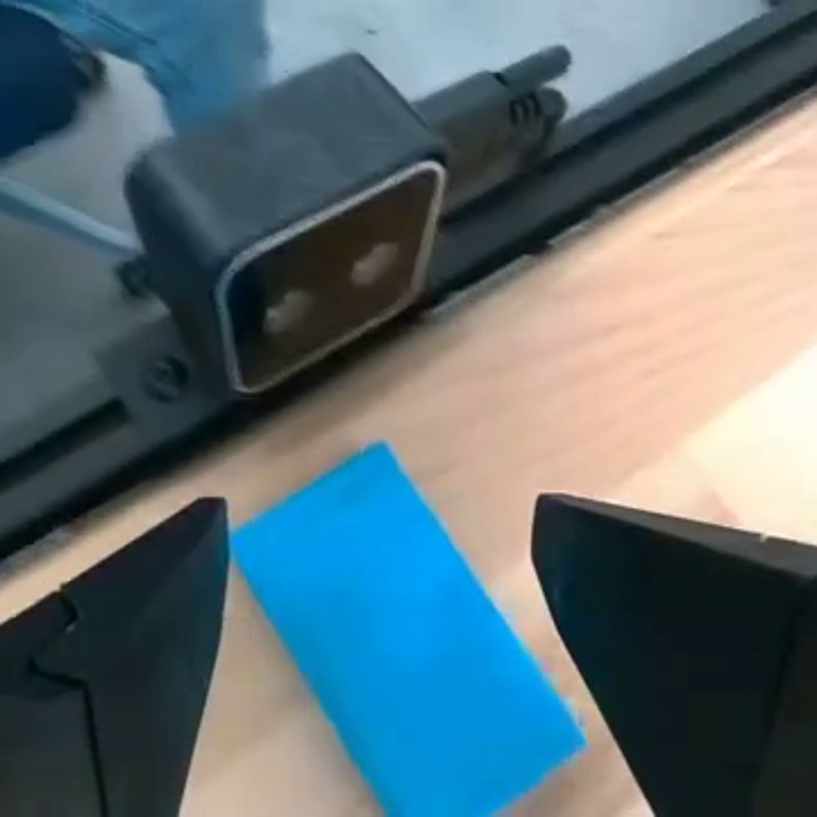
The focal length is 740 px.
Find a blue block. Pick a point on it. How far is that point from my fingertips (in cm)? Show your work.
Where the fingertips would meet: pixel (392, 535), depth ≈ 10.9 cm
Blue block: pixel (457, 729), depth ≈ 13.3 cm
Forward = object depth - fingertip depth = 13.3 - 10.9 = 2.4 cm
Right of the fingertips ≈ 1.4 cm
Down from the fingertips ≈ 4.0 cm
Total distance = sqrt(forward^2 + right^2 + down^2) = sqrt(2.4^2 + 1.4^2 + 4.0^2) = 4.9 cm
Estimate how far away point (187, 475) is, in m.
0.15
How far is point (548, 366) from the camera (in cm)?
16.5
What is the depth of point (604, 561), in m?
0.09
